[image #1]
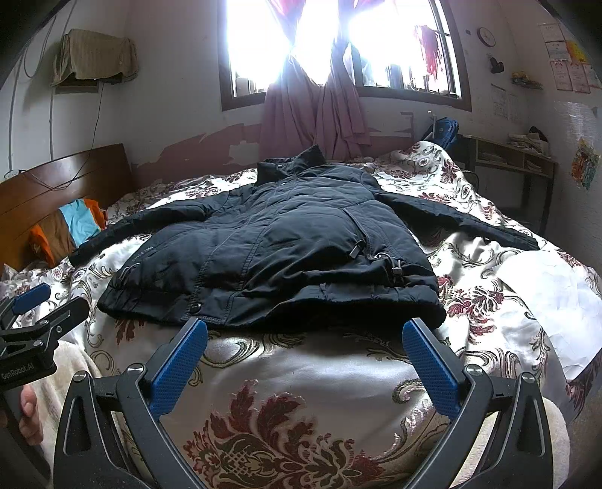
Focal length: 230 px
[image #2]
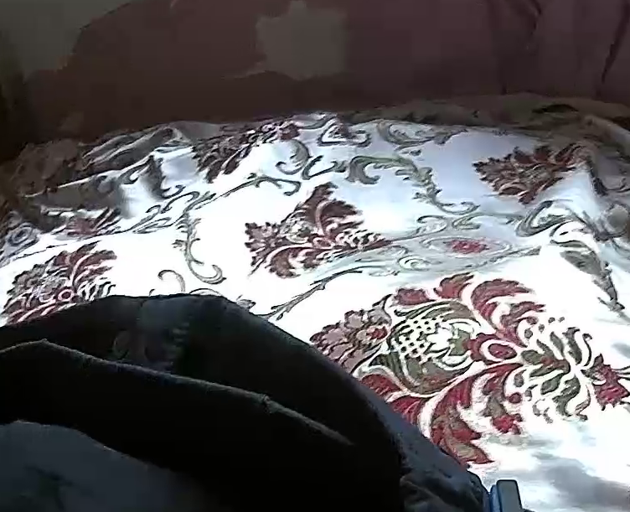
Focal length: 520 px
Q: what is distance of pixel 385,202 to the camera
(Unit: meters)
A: 0.584m
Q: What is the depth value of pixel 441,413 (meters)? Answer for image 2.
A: 0.244m
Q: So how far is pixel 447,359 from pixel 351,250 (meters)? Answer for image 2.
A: 0.258m
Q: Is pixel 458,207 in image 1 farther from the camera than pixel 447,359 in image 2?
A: Yes
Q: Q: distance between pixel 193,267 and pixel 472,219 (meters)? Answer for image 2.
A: 0.291m
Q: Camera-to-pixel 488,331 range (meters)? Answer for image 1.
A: 0.197m
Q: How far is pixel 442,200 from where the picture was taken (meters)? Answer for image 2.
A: 0.571m
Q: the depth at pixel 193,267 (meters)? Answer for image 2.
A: 0.520m
